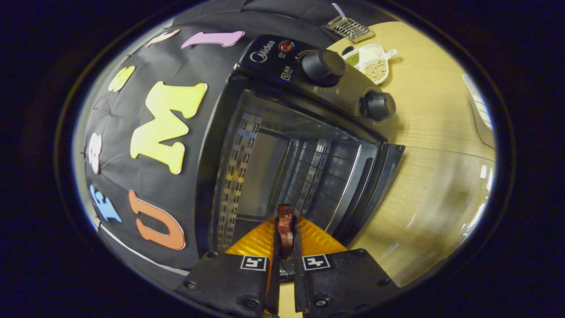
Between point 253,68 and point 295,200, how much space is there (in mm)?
227

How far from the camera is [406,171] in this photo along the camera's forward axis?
0.415ft

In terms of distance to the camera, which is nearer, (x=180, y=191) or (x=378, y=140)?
(x=378, y=140)

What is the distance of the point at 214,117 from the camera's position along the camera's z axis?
0.262 feet

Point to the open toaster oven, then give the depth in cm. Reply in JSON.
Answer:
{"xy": [304, 168], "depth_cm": 24.5}

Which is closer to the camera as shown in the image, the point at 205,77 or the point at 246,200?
the point at 246,200

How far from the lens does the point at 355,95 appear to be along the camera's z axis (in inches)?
4.00

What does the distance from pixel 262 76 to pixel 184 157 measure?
0.462m

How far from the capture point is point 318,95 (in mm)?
93

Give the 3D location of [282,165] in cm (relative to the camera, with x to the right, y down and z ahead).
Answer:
(-1.0, 1.2, 32.2)

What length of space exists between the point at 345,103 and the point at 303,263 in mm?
133

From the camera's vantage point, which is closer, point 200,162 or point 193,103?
point 200,162

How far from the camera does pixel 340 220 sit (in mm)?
151

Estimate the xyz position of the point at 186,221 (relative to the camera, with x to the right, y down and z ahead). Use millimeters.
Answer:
(-383, 265, 389)

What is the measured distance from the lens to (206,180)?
0.088m

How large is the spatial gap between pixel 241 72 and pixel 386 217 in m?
0.223

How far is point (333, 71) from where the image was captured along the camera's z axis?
75 mm

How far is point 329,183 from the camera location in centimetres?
18.9
